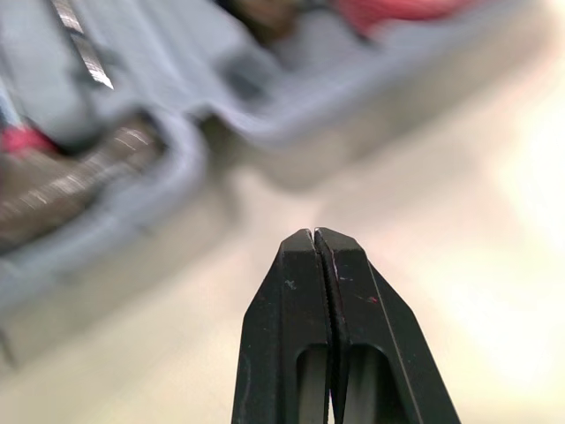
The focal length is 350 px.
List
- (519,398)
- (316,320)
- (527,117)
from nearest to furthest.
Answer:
(316,320) < (519,398) < (527,117)

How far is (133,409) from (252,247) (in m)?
0.057

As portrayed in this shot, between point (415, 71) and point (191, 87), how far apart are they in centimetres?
6.9

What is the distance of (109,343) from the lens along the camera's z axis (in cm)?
10.2

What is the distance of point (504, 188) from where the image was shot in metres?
0.108

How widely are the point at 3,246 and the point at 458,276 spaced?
0.417ft

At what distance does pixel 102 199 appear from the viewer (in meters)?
0.093

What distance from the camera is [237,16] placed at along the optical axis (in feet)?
0.353

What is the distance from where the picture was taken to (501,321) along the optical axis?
9.9cm

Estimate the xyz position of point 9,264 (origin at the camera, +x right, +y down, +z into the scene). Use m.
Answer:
(-0.073, 0.014, 0.090)

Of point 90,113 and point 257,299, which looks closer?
point 257,299

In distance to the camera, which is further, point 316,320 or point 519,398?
point 519,398

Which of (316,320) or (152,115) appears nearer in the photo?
(316,320)

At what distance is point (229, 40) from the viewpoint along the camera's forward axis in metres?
0.105

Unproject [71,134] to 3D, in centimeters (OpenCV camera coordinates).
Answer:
(-6.4, -2.3, 10.2)

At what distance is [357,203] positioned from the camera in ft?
0.357

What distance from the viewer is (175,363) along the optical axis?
10.0cm

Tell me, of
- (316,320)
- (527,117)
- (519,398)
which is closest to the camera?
(316,320)

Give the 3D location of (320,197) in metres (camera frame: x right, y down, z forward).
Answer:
(0.011, -0.005, 0.110)

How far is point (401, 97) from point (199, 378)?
4.11 inches

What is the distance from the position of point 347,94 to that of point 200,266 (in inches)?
2.72

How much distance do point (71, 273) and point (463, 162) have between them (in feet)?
0.405

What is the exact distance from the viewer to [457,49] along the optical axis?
107 mm
